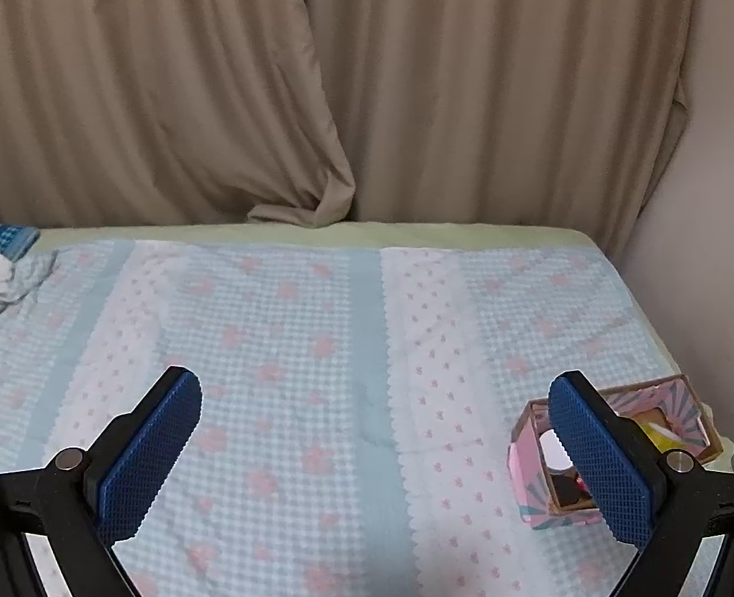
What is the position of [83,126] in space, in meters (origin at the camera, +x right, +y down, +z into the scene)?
(-0.724, -0.418, 0.807)

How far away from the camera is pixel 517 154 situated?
3.135 feet

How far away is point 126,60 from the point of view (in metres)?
0.73

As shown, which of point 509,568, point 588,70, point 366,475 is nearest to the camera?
point 509,568

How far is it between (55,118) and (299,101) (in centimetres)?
69.4

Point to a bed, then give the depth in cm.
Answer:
(309, 381), 70.9 cm

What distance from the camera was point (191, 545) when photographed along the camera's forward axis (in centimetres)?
47.7

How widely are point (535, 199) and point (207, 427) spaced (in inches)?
37.78

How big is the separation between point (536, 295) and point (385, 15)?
68.7 cm

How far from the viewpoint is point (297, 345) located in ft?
2.51

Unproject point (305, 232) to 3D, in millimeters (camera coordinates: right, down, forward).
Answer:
(-152, -162, 1014)

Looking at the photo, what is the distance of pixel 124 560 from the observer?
1.429 ft

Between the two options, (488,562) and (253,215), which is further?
(253,215)

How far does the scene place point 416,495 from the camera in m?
0.57

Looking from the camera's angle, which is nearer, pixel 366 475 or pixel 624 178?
pixel 366 475

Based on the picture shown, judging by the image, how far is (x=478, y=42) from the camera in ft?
2.47

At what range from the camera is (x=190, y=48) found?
0.70 metres

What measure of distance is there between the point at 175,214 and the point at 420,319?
2.297 feet
